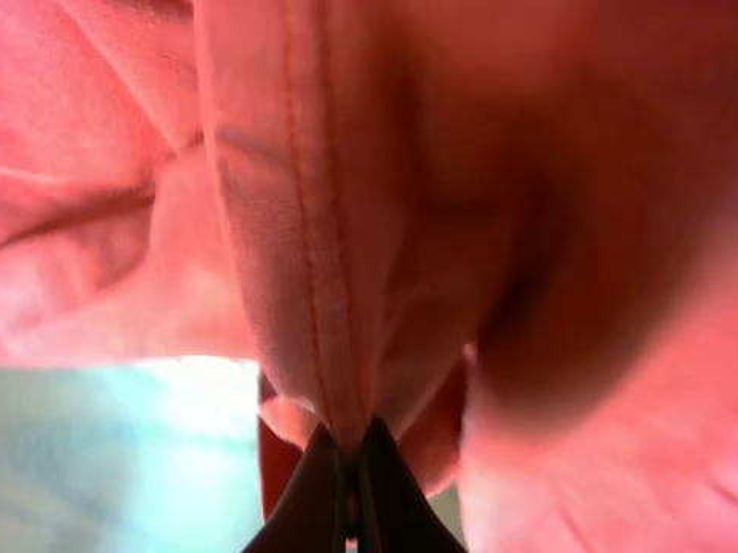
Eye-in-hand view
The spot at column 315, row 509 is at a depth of 2.4 in.
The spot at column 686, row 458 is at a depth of 6.1 in.
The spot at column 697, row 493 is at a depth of 6.5 in.
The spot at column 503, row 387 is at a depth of 5.4 in.
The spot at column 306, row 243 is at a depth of 3.9 in.
